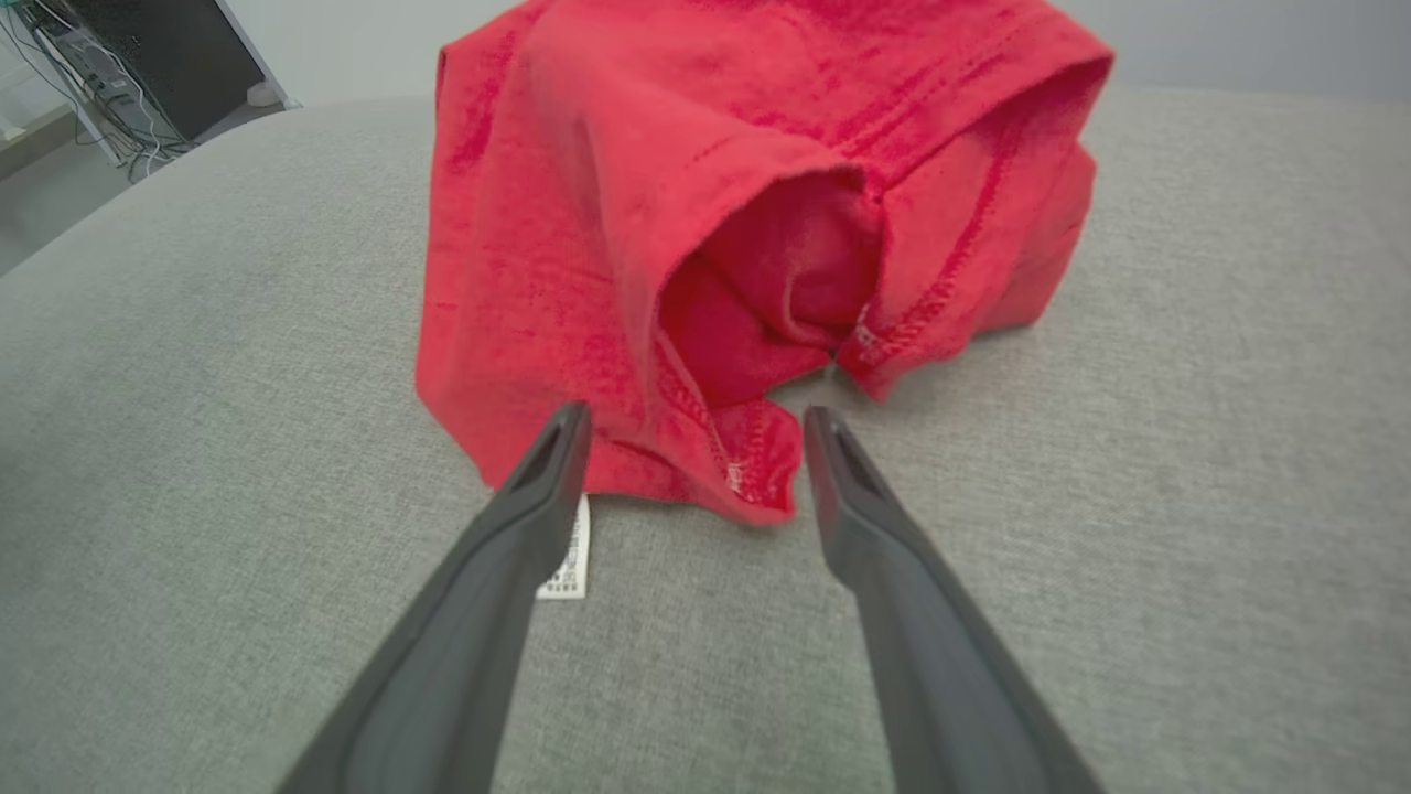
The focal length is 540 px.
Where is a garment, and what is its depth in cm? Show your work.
Pixel: (761, 474)
Opposite edges: (427, 262), (1068, 262)
Size in the image = 1068 − 427 = 641 px
Real size ≈ 17.8 cm
Distance from the camera = focal length × real size ÷ size in the image = 540 × 17.8 ÷ 641 = 15.0 cm
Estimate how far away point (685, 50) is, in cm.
12.0
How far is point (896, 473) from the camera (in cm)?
14.5
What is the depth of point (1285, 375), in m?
0.14
